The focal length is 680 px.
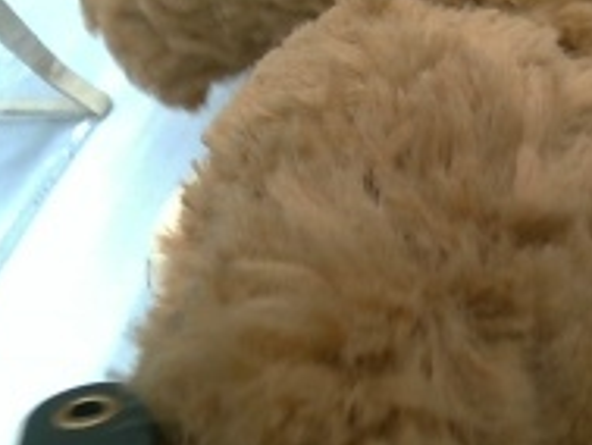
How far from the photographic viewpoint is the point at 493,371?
68 millimetres

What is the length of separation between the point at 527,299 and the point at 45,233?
0.24 m

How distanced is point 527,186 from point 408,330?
24mm

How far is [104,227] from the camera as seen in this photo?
27.0cm

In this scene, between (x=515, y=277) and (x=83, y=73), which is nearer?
(x=515, y=277)

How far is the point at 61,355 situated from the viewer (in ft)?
0.78

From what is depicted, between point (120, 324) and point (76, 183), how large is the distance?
77 millimetres

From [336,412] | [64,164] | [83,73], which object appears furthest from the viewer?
[83,73]

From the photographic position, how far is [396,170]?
0.08 metres

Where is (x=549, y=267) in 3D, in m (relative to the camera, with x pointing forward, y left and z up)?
(0.073, -0.028, -0.005)

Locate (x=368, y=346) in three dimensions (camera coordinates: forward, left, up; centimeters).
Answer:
(6.9, -0.7, -1.3)

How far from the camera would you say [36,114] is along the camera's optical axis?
0.32m

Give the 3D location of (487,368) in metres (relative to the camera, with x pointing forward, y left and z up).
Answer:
(0.068, -0.020, -0.015)

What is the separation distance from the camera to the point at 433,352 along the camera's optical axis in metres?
0.07

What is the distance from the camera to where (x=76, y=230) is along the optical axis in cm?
27.4

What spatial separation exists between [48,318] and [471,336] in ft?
0.68

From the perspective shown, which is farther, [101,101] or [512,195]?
[101,101]

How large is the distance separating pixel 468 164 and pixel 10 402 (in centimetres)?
19.8

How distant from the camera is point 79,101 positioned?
0.31 metres

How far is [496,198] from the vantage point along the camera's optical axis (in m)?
0.08

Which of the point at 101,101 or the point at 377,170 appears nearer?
the point at 377,170

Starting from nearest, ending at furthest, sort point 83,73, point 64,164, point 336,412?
point 336,412, point 64,164, point 83,73

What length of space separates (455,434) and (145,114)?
0.26m
